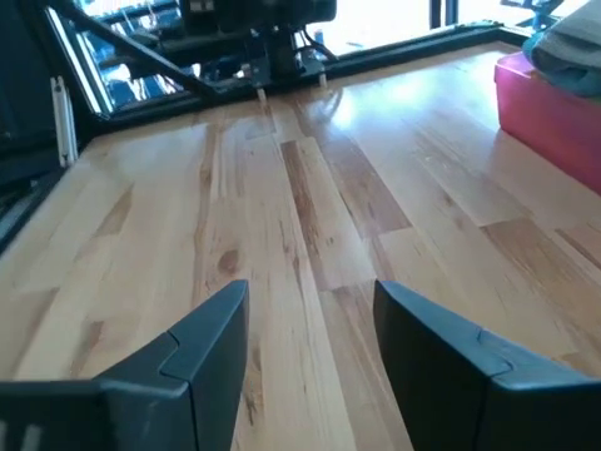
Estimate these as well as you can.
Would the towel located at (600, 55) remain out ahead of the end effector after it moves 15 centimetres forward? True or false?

true

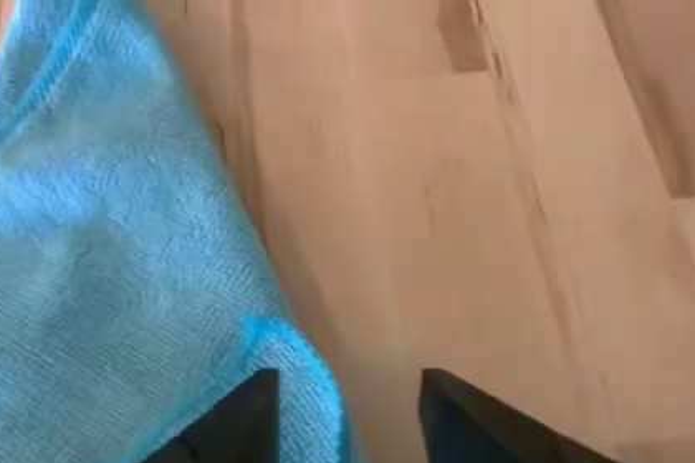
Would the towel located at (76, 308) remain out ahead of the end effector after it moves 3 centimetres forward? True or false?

true

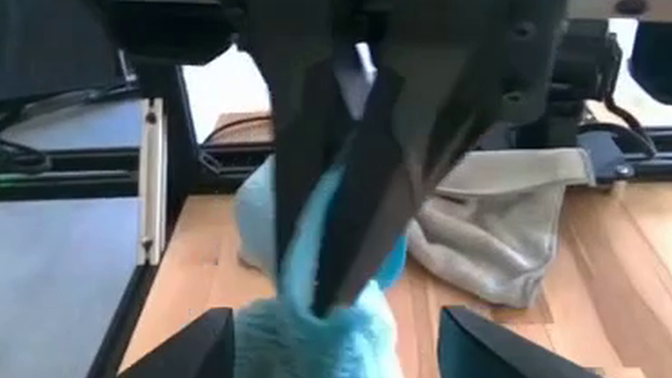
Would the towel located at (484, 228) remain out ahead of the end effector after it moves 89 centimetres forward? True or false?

false

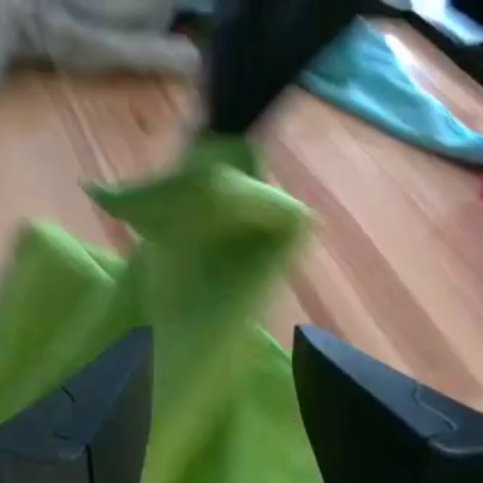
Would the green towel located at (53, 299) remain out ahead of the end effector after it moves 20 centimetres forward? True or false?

false

